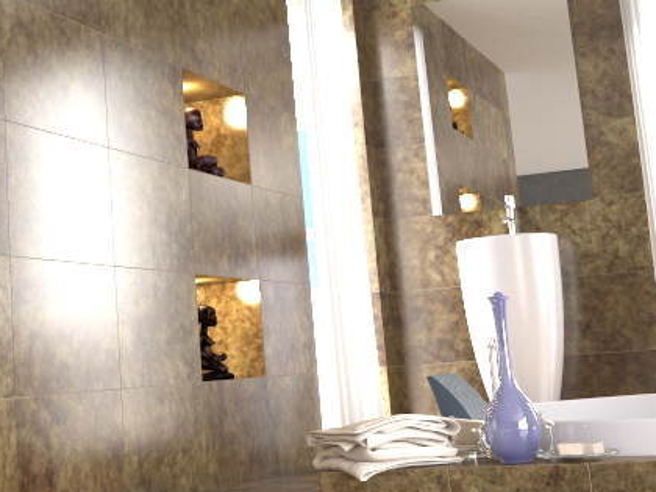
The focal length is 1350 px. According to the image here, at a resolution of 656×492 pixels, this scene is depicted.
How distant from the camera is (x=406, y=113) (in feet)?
22.4

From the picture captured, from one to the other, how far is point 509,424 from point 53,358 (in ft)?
3.92

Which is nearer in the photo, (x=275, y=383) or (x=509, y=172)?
(x=275, y=383)

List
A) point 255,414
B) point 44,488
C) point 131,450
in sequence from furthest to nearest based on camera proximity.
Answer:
point 255,414 → point 131,450 → point 44,488

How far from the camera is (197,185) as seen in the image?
15.3 feet

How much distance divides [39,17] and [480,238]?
300 cm

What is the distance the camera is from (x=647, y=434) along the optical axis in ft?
11.2

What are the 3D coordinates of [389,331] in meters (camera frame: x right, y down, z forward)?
(0.29, 0.41, 6.72)

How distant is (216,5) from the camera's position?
4.99 metres

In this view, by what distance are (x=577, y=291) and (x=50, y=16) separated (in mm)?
3488

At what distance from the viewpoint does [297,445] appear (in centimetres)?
533

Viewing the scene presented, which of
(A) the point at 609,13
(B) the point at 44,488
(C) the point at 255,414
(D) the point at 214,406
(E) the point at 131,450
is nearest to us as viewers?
(B) the point at 44,488

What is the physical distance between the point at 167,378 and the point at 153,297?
0.26 m

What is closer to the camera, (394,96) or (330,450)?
(330,450)

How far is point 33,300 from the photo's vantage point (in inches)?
140

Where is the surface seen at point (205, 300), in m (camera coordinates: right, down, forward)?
(-0.47, 0.20, 5.18)

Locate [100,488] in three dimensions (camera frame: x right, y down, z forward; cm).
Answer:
(-63, 67, 381)

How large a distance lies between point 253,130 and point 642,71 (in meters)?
2.18

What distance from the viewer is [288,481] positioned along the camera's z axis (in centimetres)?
481

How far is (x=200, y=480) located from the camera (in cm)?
445

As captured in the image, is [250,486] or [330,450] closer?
[330,450]

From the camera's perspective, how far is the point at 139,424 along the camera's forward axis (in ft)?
13.4

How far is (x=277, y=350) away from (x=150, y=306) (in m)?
1.09
